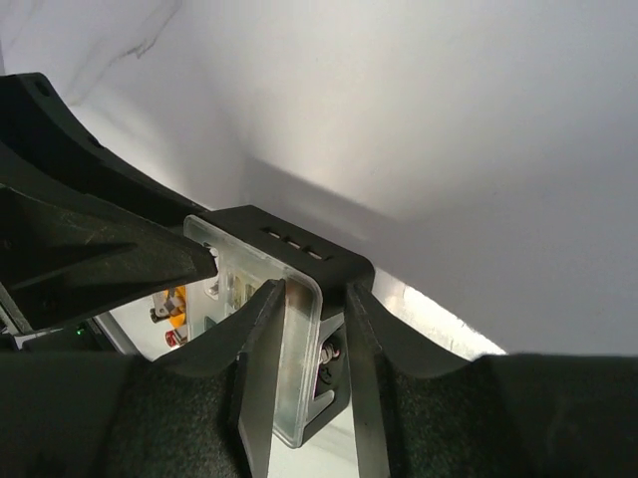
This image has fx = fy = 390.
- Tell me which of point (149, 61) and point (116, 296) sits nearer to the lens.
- Point (116, 296) is closer to the camera.
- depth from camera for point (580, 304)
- Roughly 113 mm from the viewpoint.
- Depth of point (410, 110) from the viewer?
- Approximately 137 mm.
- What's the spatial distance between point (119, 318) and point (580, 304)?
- I get 424 mm.
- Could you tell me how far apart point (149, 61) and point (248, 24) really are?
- About 107 mm.
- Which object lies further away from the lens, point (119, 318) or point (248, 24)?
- Point (119, 318) is further.
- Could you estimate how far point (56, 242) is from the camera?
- About 159 mm.
